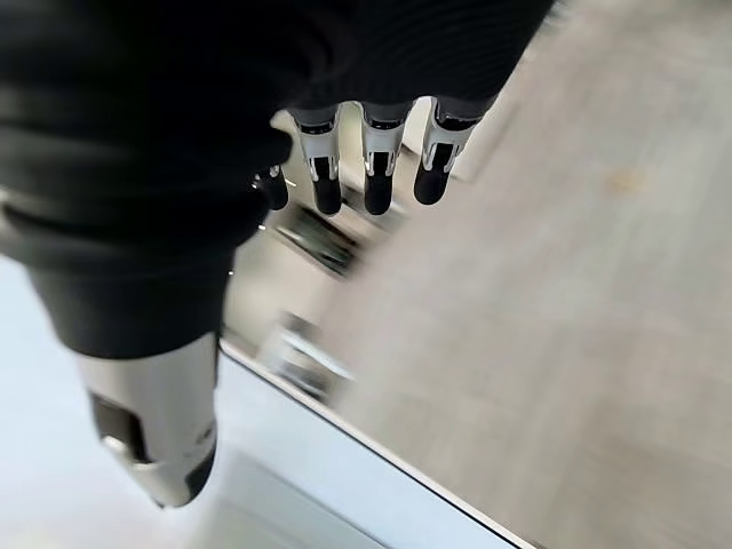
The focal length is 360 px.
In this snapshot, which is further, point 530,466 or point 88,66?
point 530,466

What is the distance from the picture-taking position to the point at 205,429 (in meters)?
0.084

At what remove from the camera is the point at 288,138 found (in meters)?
0.057

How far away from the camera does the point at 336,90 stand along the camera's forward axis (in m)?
0.063

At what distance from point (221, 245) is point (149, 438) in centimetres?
4.9

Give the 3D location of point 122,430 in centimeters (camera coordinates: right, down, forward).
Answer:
(-4.5, 2.8, 7.2)

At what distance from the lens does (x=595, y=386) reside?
2.837 ft

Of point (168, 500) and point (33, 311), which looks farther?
point (33, 311)

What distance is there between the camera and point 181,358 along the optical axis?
6.6cm

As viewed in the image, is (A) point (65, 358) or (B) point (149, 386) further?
(A) point (65, 358)

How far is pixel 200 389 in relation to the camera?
7.5cm

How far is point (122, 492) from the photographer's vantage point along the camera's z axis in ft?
1.714

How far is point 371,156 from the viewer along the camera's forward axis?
15.4 cm

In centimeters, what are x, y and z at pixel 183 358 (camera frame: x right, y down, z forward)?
(-3.0, 1.2, 6.6)

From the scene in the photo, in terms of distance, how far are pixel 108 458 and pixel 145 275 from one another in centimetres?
62.6

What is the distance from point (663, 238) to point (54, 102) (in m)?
1.230

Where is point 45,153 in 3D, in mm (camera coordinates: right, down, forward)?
(-33, -15, 40)

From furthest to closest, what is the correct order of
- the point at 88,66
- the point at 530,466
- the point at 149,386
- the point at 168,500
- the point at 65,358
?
1. the point at 530,466
2. the point at 65,358
3. the point at 168,500
4. the point at 149,386
5. the point at 88,66

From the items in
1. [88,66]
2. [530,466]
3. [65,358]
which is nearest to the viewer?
[88,66]

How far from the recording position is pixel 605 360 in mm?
880

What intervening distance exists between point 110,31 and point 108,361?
0.047 meters

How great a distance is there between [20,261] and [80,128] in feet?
0.061

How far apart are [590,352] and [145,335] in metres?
1.093
